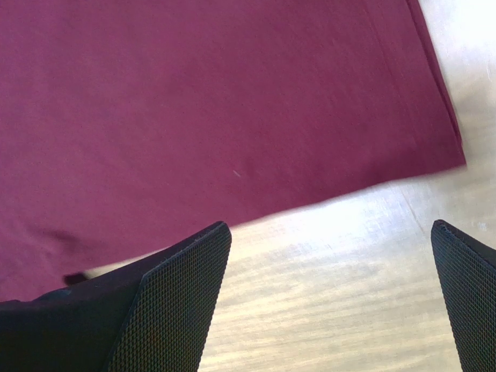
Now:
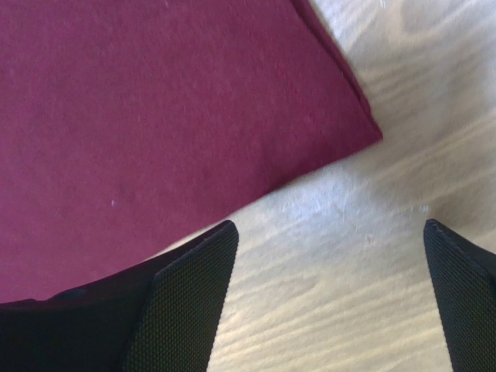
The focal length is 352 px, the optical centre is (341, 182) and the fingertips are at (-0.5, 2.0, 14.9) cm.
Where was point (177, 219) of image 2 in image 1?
[284, 196]
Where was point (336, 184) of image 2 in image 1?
[418, 193]
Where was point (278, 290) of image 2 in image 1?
[342, 271]
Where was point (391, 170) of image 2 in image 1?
[463, 190]
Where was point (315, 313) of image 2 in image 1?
[368, 297]
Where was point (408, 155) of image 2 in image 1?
[479, 181]
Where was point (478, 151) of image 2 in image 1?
out of view
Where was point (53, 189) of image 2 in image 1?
[193, 154]
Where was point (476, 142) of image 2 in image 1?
out of view
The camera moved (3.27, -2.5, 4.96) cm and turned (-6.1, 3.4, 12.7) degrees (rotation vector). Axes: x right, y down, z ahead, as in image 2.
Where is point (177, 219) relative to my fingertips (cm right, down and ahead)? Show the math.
In image 1: (284, 196)
Lens distortion: small
Without the rotation = (284, 196) rotated by (6.1, -3.4, -12.7) degrees = (263, 173)
Disparity in x = 263 - 177 = 86 px
Pixels from centre = 263 - 341 = -78 px
Depth = (focal length × move right - pixels from centre × move ahead) / disparity = (352 × 3.27 - (-78) × 4.96) / 86 = (1151.04 - (-386.88)) / 86 = 1537.92 / 86 = 17.9 cm
Right of the camera = (x - centre x) × depth / focal length = (177 - 341) × 17.9 / 352 = -8.3 cm
Down from the camera = (y - centre y) × depth / focal length = (219 - 182) × 17.9 / 352 = 1.9 cm
Offset = (right, down, depth) - fingertips = (-8.3, 1.9, 17.9) - (-0.5, 2.0, 14.9) = (-7.8, -0.1, 3.0) cm
Would the fingertips close on that exact spot? no
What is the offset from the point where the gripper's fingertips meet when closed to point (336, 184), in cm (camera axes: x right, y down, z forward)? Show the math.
In image 1: (418, 193)
Lens distortion: small
Without the rotation = (418, 193) rotated by (6.1, -3.4, -12.7) degrees = (393, 141)
Disparity in x = 393 - 336 = 57 px
Pixels from centre = 393 - 341 = 52 px
Depth = (focal length × move right - pixels from centre × move ahead) / disparity = (352 × 3.27 - 52 × 4.96) / 57 = (1151.04 - 257.92) / 57 = 893.12 / 57 = 15.7 cm
Right of the camera = (x - centre x) × depth / focal length = (336 - 341) × 15.7 / 352 = -0.2 cm
Down from the camera = (y - centre y) × depth / focal length = (184 - 182) × 15.7 / 352 = 0.1 cm
Offset = (right, down, depth) - fingertips = (-0.2, 0.1, 15.7) - (-0.5, 2.0, 14.9) = (0.3, -1.9, 0.8) cm
Would the fingertips close on that exact spot? no
